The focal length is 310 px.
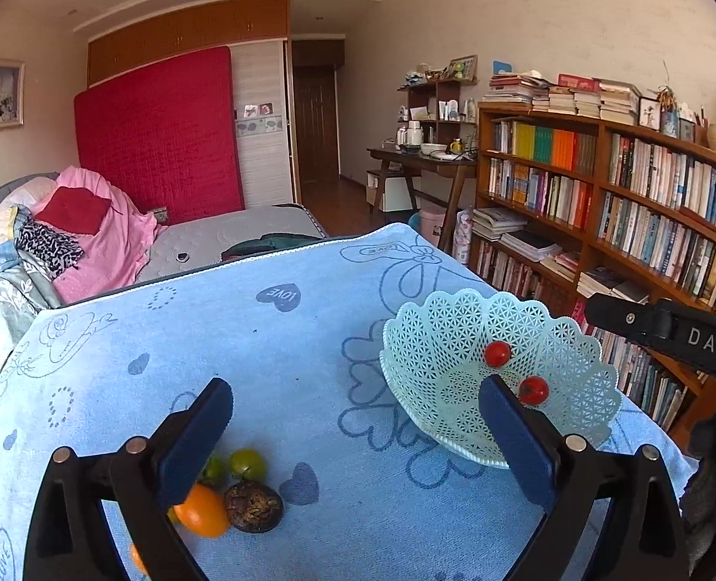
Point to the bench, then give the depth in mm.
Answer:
(308, 341), 343 mm

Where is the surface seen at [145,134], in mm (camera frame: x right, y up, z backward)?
(-2064, 1527, -2183)

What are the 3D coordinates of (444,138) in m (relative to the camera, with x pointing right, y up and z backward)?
(0.655, 1.149, -2.070)

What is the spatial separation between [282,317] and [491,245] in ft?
5.347

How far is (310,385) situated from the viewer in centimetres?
28.8

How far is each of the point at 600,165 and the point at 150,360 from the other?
1.511m

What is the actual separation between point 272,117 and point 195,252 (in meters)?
2.214

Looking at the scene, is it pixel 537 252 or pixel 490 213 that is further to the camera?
pixel 490 213

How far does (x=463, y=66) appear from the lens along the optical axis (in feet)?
5.547

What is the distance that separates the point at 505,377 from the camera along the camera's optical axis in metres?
0.273

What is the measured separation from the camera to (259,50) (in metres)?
2.404

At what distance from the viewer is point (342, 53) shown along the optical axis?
12.951ft

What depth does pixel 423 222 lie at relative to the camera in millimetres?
2273

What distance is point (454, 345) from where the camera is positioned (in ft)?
1.004

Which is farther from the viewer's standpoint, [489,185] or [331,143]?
[331,143]

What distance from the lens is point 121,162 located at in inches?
86.65

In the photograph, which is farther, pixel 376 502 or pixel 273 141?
pixel 273 141

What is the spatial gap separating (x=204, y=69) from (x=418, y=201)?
99.20 inches
